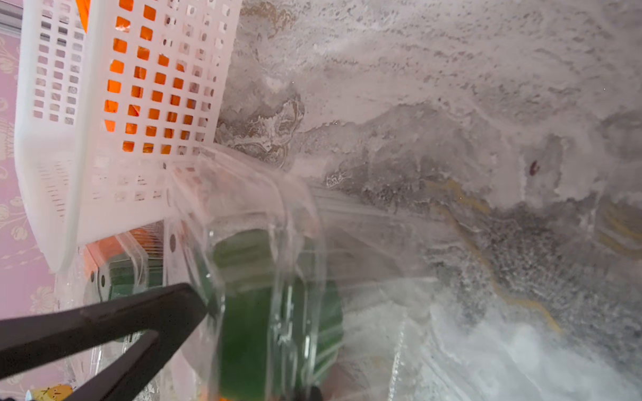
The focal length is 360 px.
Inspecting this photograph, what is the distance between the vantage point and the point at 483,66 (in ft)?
0.50

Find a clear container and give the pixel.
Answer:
(259,201)

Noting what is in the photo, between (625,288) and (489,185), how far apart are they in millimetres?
51

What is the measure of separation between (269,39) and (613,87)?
19.1 cm

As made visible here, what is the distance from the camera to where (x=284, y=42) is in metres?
0.24

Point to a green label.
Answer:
[254, 311]

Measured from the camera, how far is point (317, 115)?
21.4 cm

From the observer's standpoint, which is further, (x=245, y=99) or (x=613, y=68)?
(x=245, y=99)

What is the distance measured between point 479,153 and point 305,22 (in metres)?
0.13

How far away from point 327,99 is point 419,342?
129 mm

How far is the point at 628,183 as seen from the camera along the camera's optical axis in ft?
0.40

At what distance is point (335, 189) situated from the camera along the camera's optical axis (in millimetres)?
202

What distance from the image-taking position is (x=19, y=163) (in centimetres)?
33.7

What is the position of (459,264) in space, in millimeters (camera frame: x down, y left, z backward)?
(25, -58, -156)

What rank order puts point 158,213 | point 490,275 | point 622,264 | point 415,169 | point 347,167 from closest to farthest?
point 622,264, point 490,275, point 415,169, point 347,167, point 158,213

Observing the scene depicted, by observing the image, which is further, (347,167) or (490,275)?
(347,167)

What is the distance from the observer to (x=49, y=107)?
1.184 feet

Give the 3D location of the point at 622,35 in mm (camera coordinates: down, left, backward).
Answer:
(-50, -97, -125)

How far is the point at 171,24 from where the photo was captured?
0.697 feet
